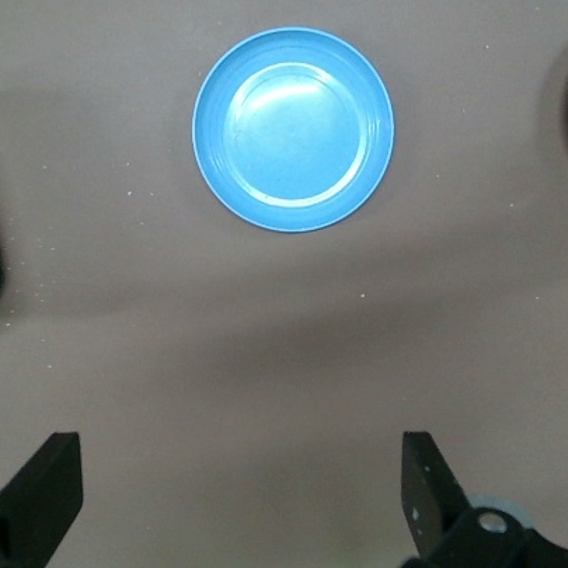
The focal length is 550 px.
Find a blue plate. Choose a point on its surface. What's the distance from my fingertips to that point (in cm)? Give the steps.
Where the fingertips would meet: at (243, 442), depth ≈ 16.4 cm
Blue plate: at (293, 126), depth ≈ 55.3 cm
Forward = object depth - fingertip depth = 55.3 - 16.4 = 38.9 cm
Right of the fingertips ≈ 2.6 cm
Down from the fingertips ≈ -17.5 cm
Straight-line distance = sqrt(forward^2 + right^2 + down^2) = sqrt(38.9^2 + 2.6^2 + (-17.5)^2) = 42.7 cm
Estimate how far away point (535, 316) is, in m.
0.599
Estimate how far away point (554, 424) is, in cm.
62.1
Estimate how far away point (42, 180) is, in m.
0.565
